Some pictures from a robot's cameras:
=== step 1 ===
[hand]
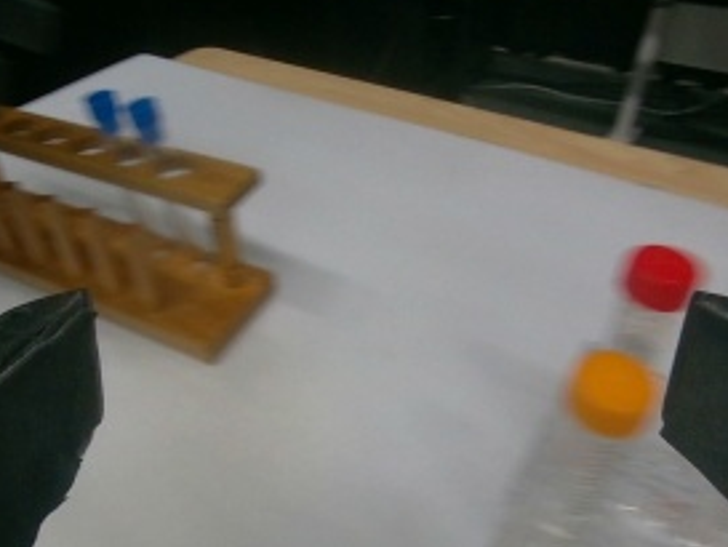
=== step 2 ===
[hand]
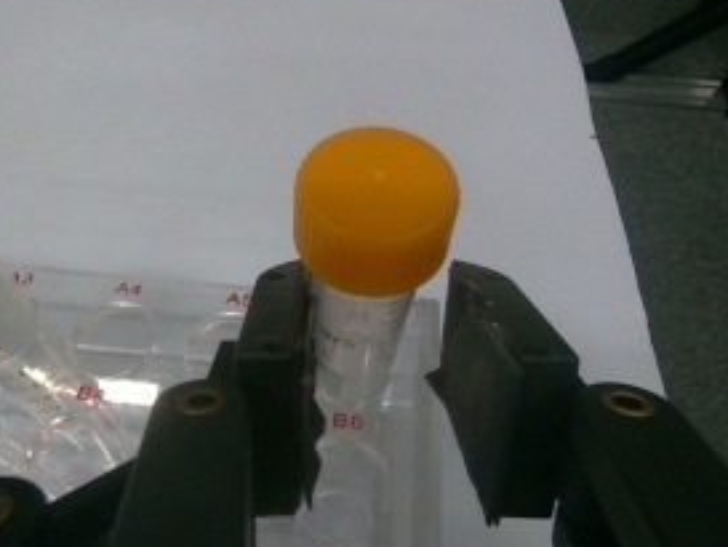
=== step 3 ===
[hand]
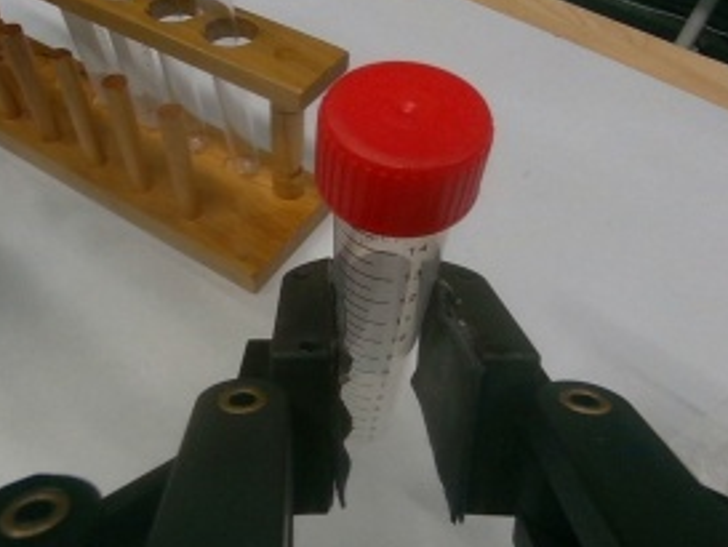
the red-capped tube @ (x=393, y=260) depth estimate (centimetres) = 7.5
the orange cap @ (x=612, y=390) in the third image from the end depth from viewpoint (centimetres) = 14.8
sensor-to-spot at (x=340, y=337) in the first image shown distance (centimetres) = 32.6
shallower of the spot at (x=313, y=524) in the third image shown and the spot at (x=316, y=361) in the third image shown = spot at (x=316, y=361) in the third image shown
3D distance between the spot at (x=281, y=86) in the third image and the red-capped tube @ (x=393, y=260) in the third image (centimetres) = 15.5
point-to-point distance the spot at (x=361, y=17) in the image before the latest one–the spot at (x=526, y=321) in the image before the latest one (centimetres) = 25.4
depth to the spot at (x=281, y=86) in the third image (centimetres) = 21.0
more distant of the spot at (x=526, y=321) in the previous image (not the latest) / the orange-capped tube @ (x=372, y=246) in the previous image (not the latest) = spot at (x=526, y=321) in the previous image (not the latest)
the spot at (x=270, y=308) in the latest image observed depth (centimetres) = 25.1
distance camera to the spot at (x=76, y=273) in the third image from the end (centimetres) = 33.6
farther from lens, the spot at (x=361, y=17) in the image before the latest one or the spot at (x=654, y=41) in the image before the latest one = spot at (x=654, y=41) in the image before the latest one
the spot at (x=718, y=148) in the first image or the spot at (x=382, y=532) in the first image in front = spot at (x=382, y=532) in the first image
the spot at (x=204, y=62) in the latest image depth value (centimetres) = 22.1
